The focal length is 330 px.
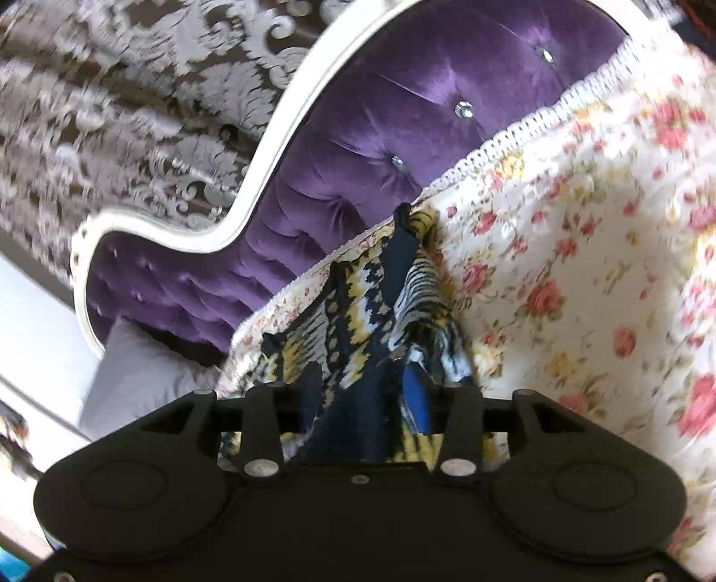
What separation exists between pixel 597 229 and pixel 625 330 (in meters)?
0.066

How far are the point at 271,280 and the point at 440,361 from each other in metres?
0.445

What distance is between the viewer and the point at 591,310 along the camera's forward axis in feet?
0.452

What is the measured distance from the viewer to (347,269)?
14.48 inches

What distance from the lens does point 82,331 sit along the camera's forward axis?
0.731 meters

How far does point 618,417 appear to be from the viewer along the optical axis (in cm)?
10.2

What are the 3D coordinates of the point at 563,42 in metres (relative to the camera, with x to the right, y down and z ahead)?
(0.171, -0.215, 0.180)

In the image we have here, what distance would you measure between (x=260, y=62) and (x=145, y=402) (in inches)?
27.25

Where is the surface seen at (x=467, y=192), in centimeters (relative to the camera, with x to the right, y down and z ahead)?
(9.3, -9.2, 27.6)

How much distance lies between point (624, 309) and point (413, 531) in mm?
143

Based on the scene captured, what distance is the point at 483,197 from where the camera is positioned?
0.859ft

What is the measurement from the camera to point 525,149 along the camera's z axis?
23.1 centimetres

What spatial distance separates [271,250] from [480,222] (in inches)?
14.22

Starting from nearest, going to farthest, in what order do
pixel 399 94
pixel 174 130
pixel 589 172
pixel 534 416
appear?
pixel 534 416 → pixel 589 172 → pixel 399 94 → pixel 174 130

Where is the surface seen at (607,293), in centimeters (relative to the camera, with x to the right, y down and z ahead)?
(12.2, -0.2, 13.3)

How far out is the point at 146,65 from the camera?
10.86 inches

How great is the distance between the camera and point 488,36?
0.664 ft

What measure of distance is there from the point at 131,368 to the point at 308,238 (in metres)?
0.547

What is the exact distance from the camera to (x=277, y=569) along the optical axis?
0.110 feet

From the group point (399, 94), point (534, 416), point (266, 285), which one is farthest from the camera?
point (266, 285)

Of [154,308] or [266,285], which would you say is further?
[154,308]

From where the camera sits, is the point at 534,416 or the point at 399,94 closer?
the point at 534,416

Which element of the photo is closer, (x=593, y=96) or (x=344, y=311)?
(x=593, y=96)
